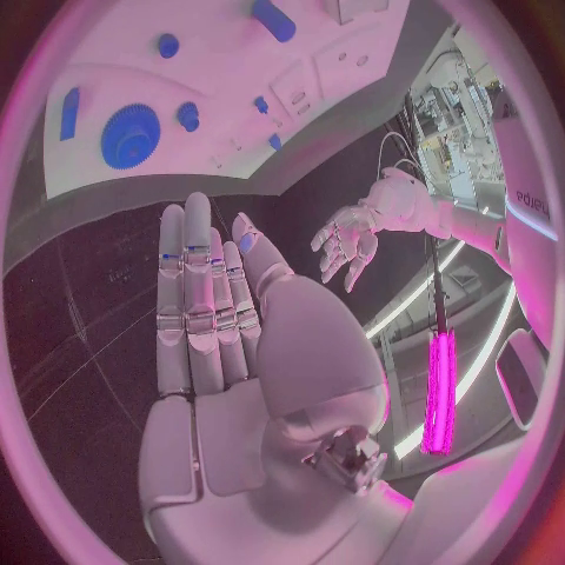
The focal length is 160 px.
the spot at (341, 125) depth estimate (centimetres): 35.5
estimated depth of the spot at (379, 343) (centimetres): 249.3
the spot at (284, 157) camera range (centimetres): 39.3
